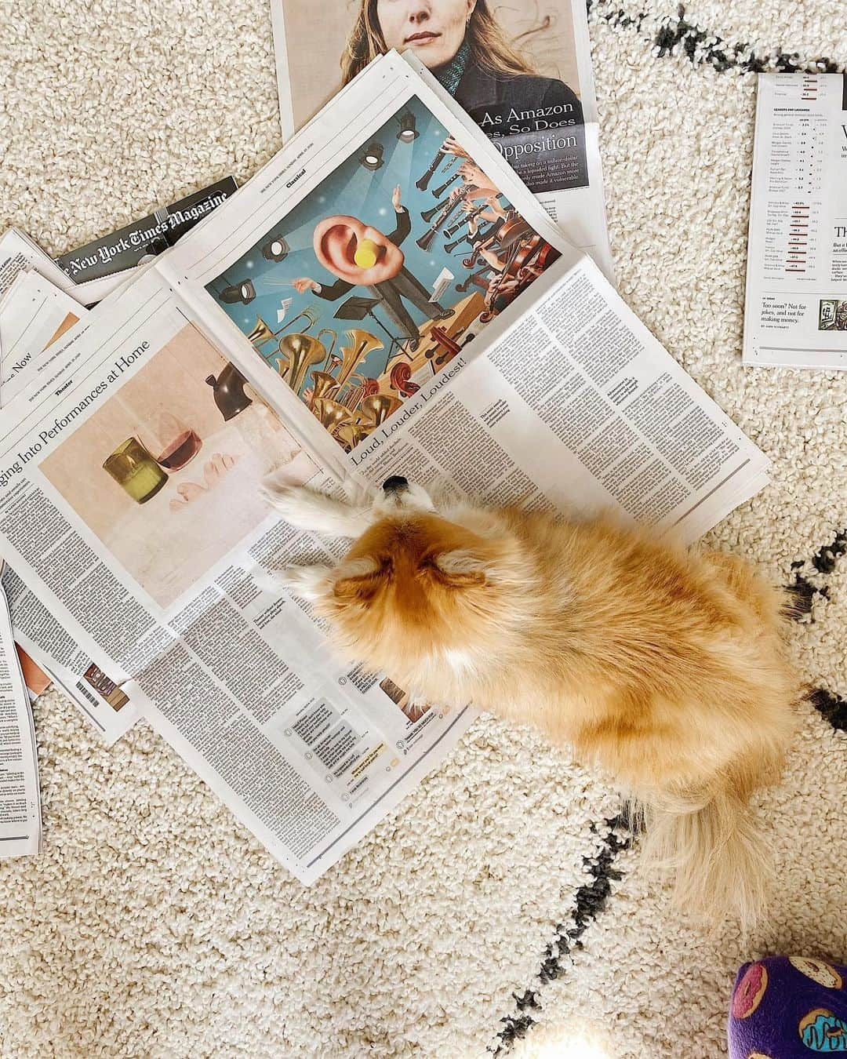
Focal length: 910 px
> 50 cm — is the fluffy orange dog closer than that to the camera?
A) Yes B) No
B
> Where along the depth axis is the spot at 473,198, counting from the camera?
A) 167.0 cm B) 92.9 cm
B
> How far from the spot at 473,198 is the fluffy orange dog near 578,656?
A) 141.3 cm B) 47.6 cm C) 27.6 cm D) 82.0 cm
B
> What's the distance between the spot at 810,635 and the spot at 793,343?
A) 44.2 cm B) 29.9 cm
B
